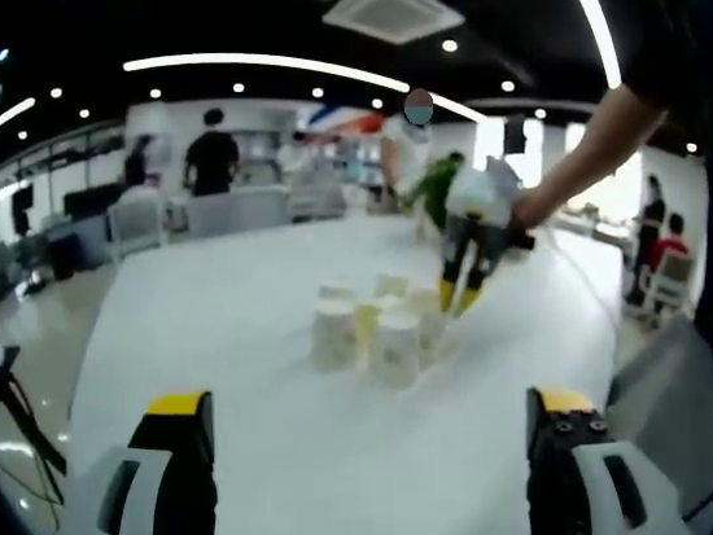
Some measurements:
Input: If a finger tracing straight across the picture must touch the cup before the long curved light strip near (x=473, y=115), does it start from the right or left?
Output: left
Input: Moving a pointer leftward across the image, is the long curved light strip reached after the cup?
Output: no
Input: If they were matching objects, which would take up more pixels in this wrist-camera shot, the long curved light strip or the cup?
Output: the cup
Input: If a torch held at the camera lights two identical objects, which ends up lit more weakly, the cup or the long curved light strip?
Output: the long curved light strip
